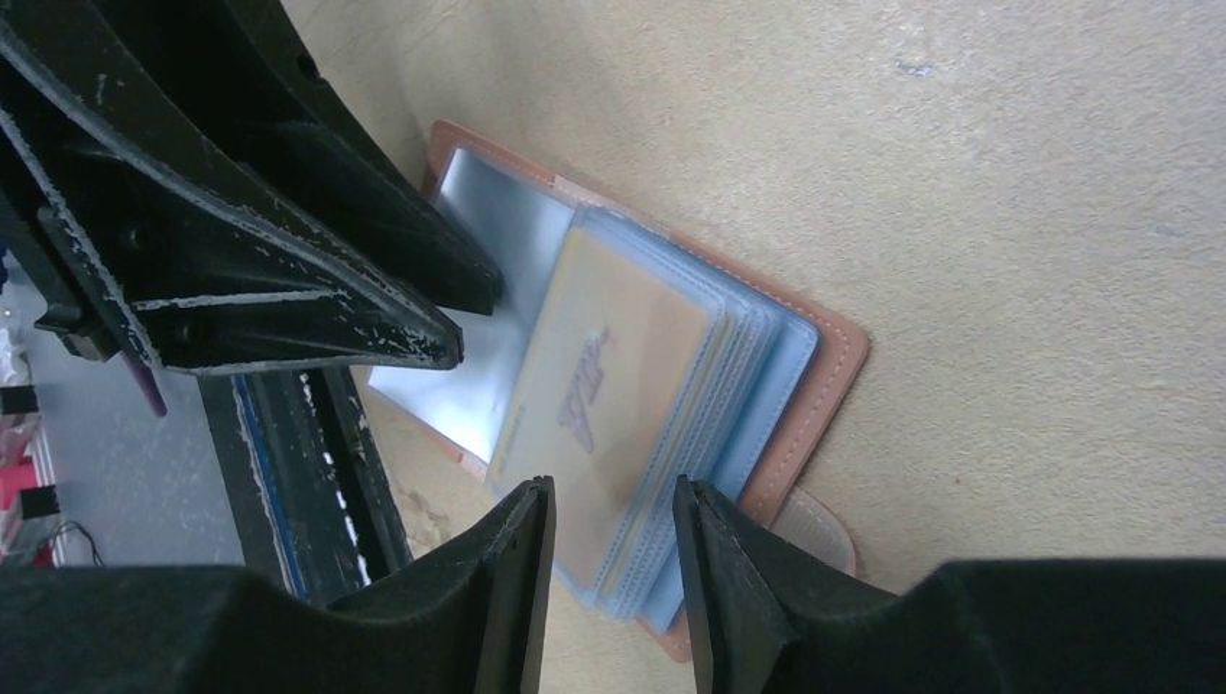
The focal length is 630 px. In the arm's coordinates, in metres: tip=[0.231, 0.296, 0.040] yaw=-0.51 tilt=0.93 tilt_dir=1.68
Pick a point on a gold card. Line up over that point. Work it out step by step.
Gold card: pixel (623, 328)
Going straight down, the gripper lands at: (649, 496)
Offset right in the picture: about -0.006 m
Offset up in the picture: about 0.041 m
Picture right, in the arm's axes = (cos(yaw), sin(yaw)) = (cos(-0.51), sin(-0.51)) = (0.873, -0.488)
Picture up, in the arm's axes = (-sin(yaw), cos(yaw)) = (0.488, 0.873)
Move = offset right * picture right + offset up * picture up = -0.006 * (0.873, -0.488) + 0.041 * (0.488, 0.873) = (0.015, 0.039) m
Goal = tip + move = (0.231, 0.296) + (0.015, 0.039) = (0.246, 0.335) m
Length of the move = sqrt(0.015^2 + 0.039^2) = 0.042 m
Lined up to begin with (within 0.02 m)? 0.042 >= 0.02, so no
